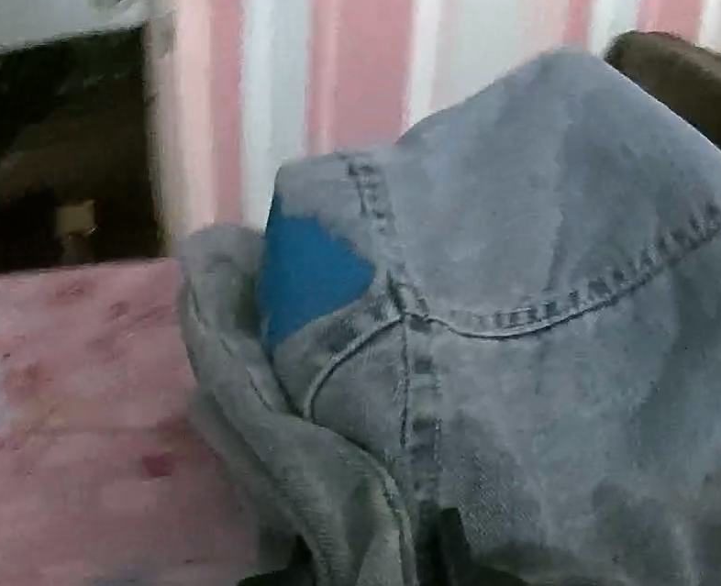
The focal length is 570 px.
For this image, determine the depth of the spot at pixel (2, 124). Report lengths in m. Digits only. 0.427
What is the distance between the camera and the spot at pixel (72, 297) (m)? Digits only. 0.357
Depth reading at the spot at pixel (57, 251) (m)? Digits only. 0.544
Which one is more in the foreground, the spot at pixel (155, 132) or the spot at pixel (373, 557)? spot at pixel (373, 557)
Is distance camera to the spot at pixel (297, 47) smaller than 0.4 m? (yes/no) no
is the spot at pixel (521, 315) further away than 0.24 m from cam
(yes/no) no
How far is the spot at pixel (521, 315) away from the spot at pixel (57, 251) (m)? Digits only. 0.539
